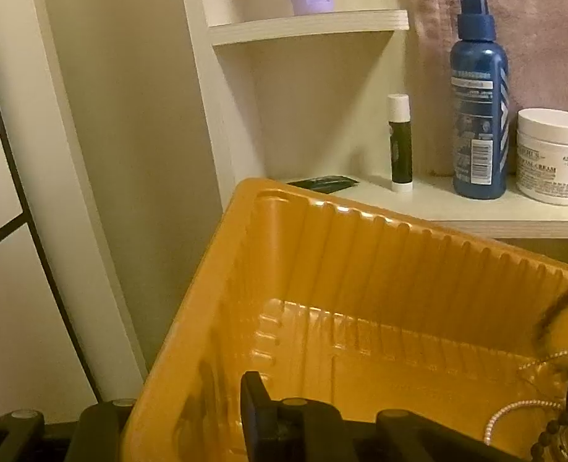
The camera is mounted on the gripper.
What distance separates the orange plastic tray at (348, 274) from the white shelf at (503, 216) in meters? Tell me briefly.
Around 0.116 metres, point to point.
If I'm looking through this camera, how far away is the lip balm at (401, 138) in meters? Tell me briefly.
Roughly 0.319 metres.
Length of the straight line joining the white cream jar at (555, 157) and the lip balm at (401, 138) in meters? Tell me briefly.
Straight line: 0.114 metres.
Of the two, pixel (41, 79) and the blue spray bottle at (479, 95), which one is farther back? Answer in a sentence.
Pixel (41, 79) is deeper.
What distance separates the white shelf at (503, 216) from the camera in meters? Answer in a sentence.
I'd say 0.288 metres.
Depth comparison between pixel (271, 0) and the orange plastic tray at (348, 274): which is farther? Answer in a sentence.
It would be pixel (271, 0).
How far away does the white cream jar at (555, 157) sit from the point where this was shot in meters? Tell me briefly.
Close to 0.279 metres.
